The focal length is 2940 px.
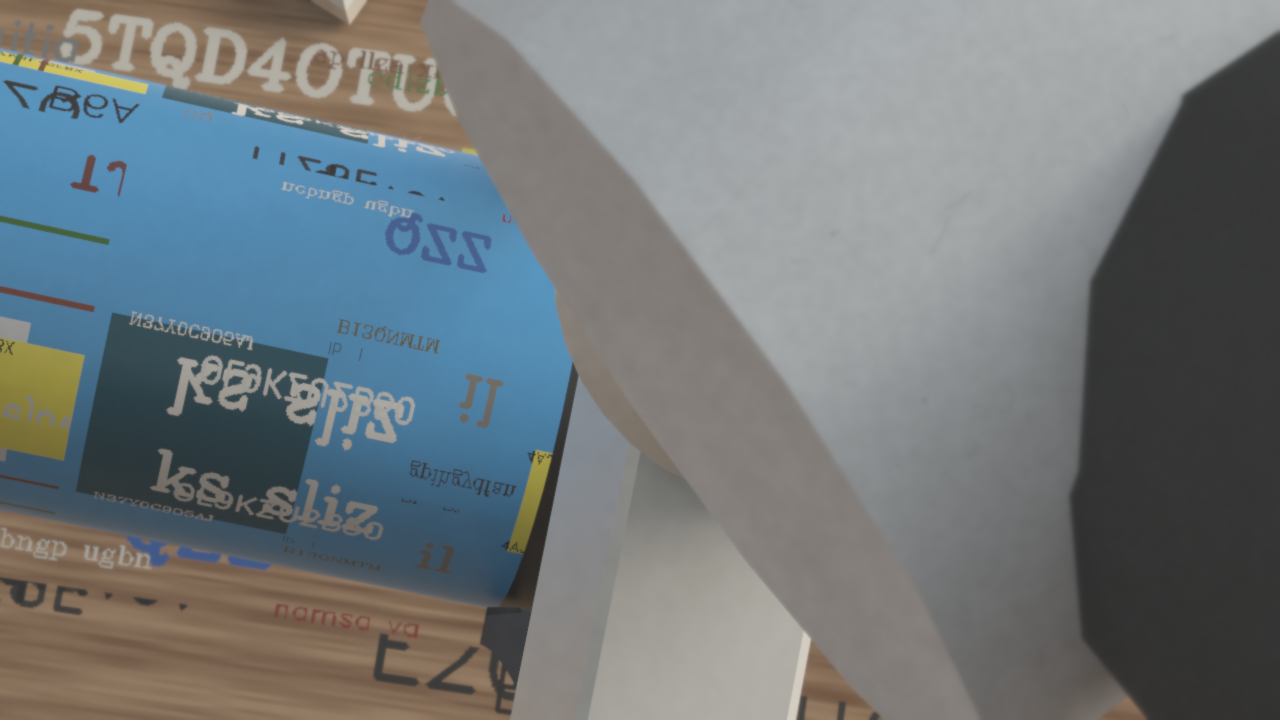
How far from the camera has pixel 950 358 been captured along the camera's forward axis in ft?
0.585

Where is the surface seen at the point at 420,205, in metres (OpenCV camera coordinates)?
(-0.036, -0.025, 0.480)

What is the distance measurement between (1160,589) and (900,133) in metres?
0.032

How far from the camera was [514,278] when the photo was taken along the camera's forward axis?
477 mm

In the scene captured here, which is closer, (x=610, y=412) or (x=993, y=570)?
(x=993, y=570)

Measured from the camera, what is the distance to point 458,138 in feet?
2.450

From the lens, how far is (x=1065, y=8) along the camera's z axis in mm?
181

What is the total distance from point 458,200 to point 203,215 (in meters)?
0.043

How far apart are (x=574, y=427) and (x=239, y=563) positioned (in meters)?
0.366

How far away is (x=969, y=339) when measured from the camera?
0.179m

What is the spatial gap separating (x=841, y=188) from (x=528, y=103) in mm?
27

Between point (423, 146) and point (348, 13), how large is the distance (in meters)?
0.254

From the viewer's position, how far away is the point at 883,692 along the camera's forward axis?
0.219 m

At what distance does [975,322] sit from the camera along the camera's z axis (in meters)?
0.178

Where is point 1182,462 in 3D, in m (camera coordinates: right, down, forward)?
(0.032, 0.006, 0.174)

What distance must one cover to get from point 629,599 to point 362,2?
0.450 meters

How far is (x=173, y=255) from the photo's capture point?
0.465 metres

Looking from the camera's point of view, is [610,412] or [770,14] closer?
[770,14]

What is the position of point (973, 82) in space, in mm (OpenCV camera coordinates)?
(20, -17, 180)

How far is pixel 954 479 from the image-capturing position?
0.180m
